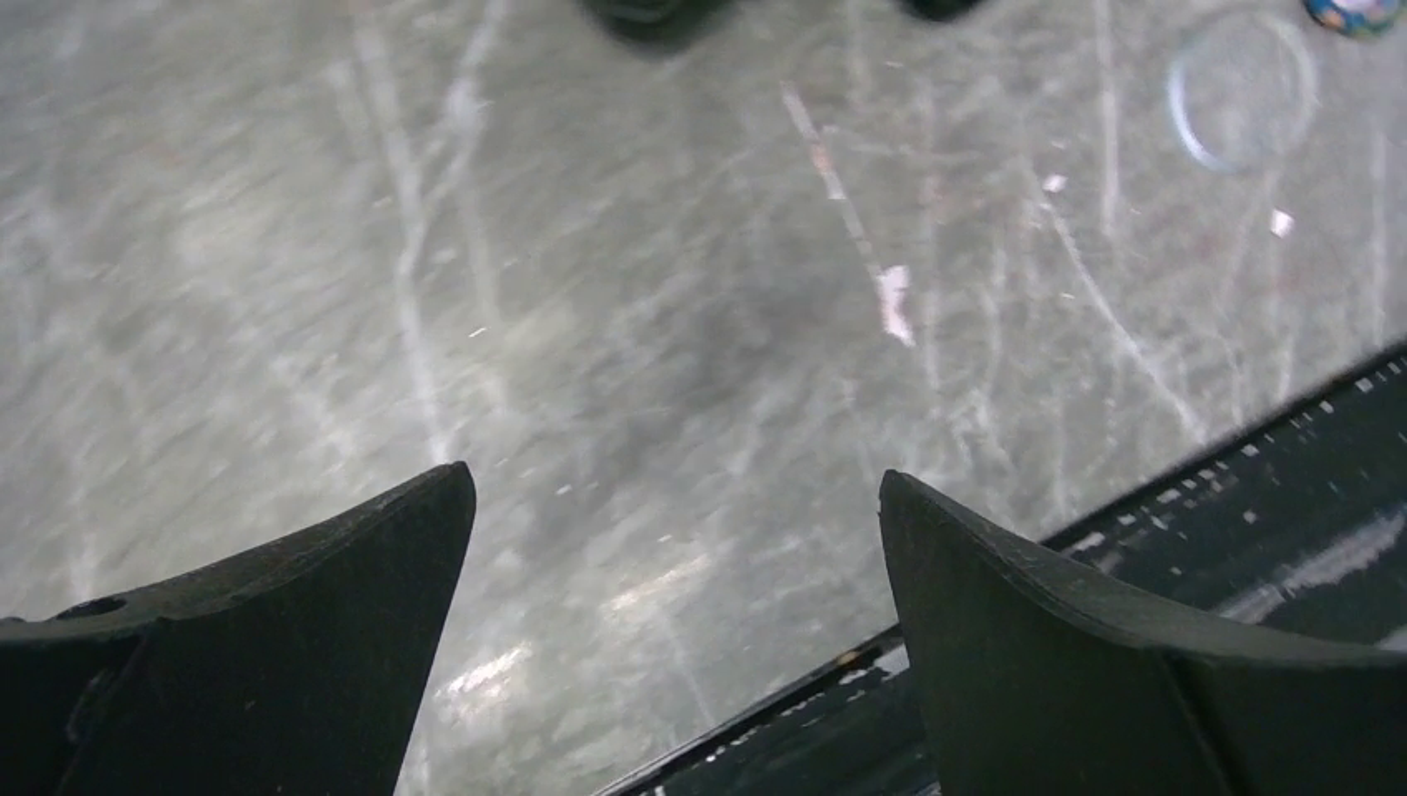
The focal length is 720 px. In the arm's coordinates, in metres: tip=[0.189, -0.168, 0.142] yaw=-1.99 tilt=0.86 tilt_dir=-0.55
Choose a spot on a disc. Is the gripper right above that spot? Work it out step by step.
Disc: pixel (1235, 113)
Going straight down, the gripper lands at: (637, 433)
Error right in the image ≈ 0.246 m
Error up in the image ≈ 0.135 m
Image right, in the arm's axes = (cos(yaw), sin(yaw)) = (cos(-1.99), sin(-1.99)) = (-0.407, -0.913)
Image up, in the arm's axes = (-sin(yaw), cos(yaw)) = (0.913, -0.407)
Move = error right × image right + error up × image up = 0.246 × (-0.407, -0.913) + 0.135 × (0.913, -0.407) = (0.023, -0.280) m
New position = tip + move = (0.189, -0.168) + (0.023, -0.280) = (0.212, -0.448) m
Distance to move = √(0.023² + (-0.280)²) = 0.281 m
Lined up (within 0.02 m)? 0.281 ≥ 0.02, so no
